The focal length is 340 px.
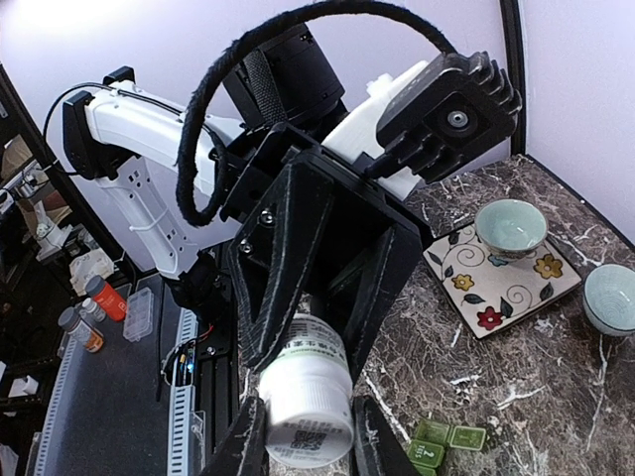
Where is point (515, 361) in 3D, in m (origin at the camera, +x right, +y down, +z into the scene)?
(0.275, 0.163, 0.375)

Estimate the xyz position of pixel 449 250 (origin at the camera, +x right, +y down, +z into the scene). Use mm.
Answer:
(238, 19, 539)

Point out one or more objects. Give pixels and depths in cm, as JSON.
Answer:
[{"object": "pale teal bowl", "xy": [510, 226], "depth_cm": 48.7}]

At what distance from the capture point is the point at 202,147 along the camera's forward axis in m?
0.268

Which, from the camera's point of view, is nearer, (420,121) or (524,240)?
(420,121)

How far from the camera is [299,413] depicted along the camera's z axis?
77 millimetres

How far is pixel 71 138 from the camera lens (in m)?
0.314

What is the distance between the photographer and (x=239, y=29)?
50.8cm

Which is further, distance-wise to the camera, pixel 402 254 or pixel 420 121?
pixel 402 254

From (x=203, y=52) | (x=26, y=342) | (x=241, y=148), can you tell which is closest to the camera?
(x=241, y=148)

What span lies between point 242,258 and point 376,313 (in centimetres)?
6.6

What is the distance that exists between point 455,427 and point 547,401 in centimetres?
12.8

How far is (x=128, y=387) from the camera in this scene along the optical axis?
0.537m

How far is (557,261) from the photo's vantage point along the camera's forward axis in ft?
1.444

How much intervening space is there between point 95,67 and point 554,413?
2.932ft

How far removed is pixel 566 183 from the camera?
574mm

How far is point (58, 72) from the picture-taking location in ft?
1.554

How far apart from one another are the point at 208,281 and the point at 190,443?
0.865ft
